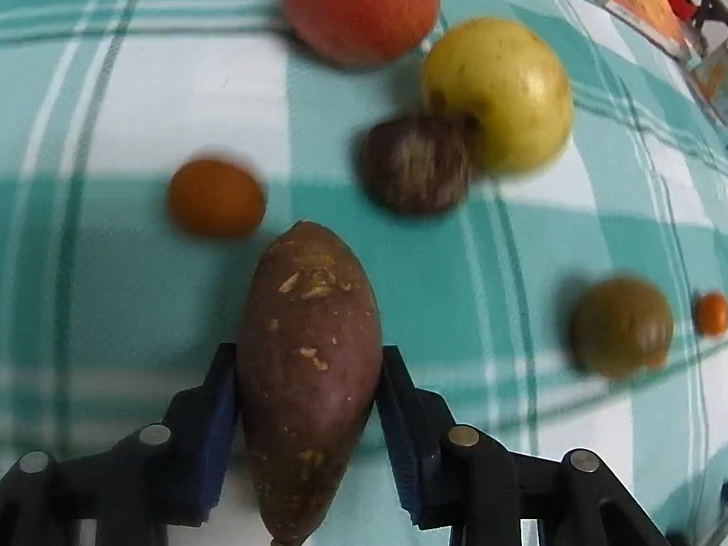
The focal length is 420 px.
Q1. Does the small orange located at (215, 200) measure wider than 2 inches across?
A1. no

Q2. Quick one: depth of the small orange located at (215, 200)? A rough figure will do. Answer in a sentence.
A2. The image puts the small orange located at (215, 200) at a depth of 5 inches.

